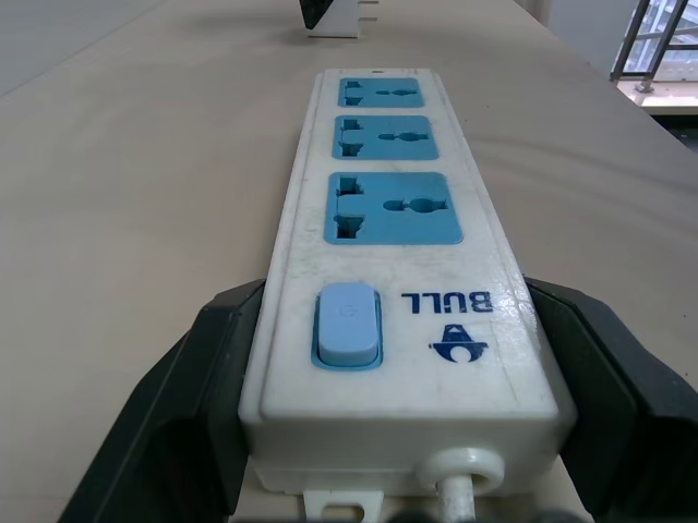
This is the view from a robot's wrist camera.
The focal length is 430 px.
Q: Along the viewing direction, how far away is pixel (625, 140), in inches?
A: 8.3 in.
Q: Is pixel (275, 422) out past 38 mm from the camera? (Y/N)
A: Y.
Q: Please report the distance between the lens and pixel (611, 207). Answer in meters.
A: 0.168 m.
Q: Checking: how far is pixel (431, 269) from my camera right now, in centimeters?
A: 9.4 cm.
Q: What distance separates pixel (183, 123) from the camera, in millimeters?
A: 224 mm.
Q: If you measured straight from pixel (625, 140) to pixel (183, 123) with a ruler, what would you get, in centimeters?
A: 22.5 cm.
